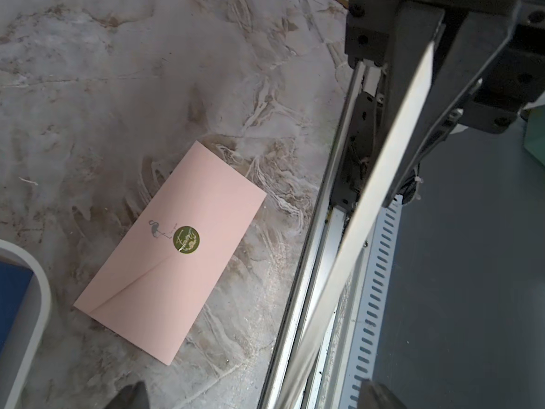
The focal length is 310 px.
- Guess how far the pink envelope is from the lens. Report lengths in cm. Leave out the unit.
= 33.1
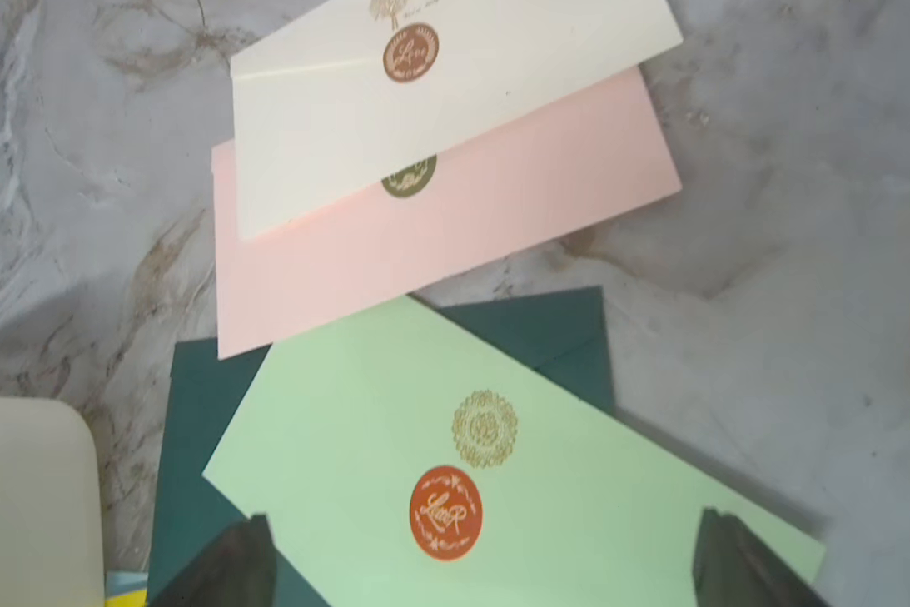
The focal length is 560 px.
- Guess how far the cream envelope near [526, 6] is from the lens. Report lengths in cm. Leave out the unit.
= 25.0
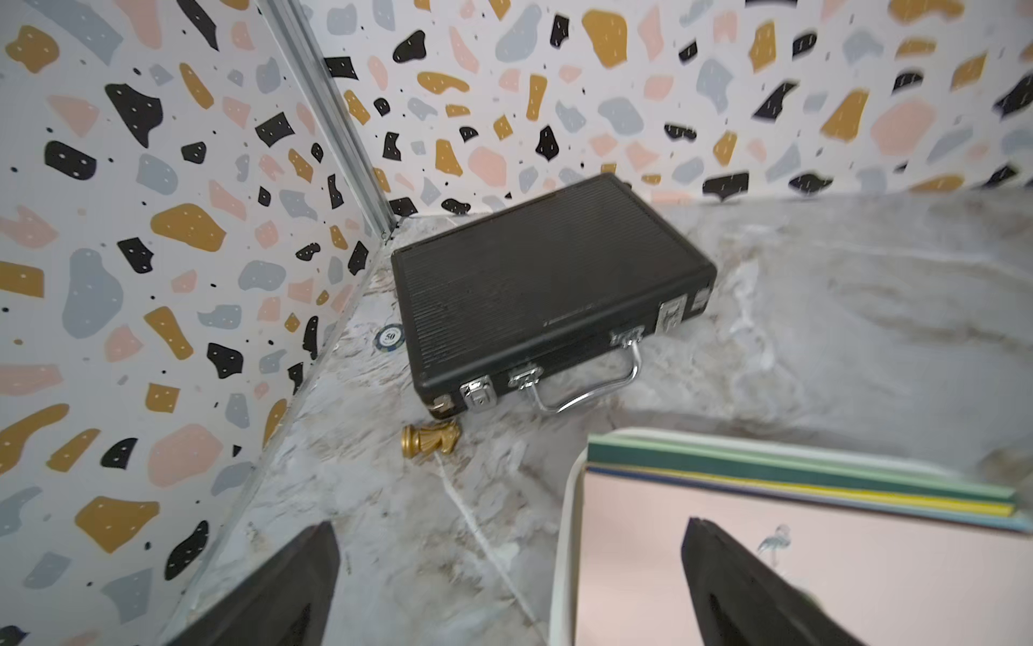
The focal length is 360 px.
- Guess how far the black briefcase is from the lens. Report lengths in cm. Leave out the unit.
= 35.3
